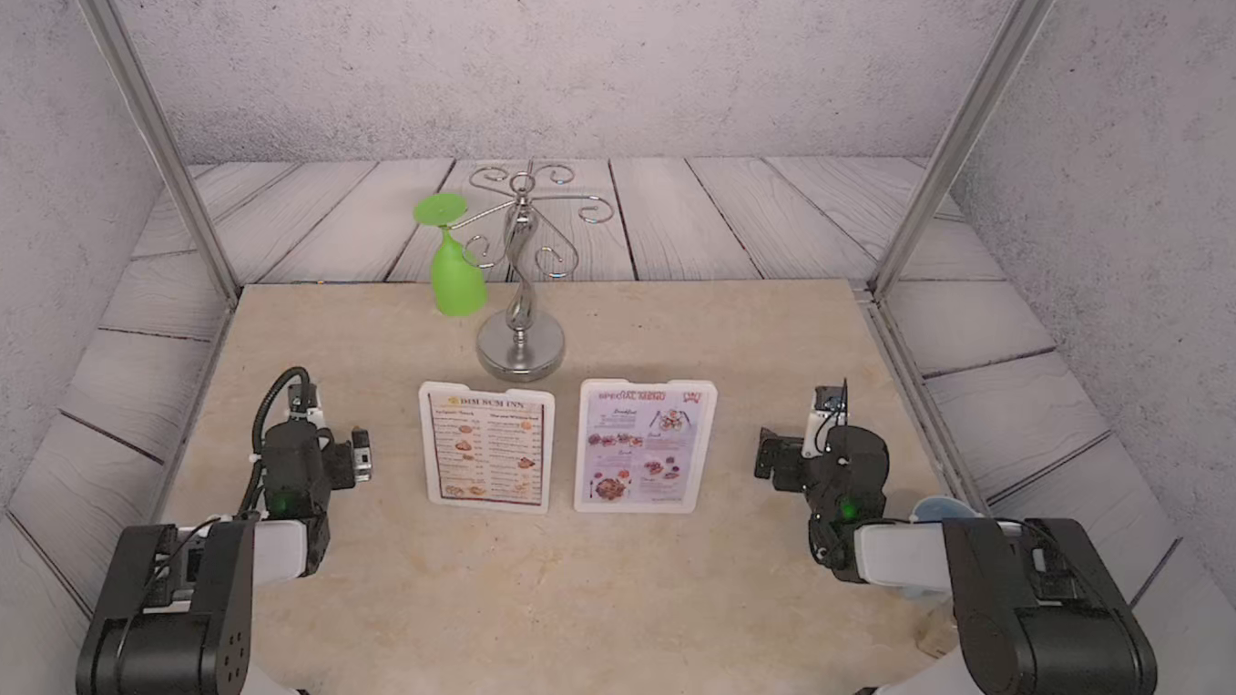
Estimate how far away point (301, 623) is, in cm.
86.1
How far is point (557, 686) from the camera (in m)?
0.814
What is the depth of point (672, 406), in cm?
85.4
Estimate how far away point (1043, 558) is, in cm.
52.4
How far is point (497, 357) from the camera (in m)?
1.137
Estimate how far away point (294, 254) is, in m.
1.226
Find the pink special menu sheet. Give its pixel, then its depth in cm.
(643, 446), 88.9 cm
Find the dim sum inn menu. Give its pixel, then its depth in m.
(485, 449), 0.885 m
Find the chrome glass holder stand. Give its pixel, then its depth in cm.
(524, 344), 114.3 cm
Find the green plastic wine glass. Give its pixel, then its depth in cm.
(458, 289), 101.9 cm
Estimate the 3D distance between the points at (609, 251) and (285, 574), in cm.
78.0
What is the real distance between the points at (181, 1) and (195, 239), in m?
0.387
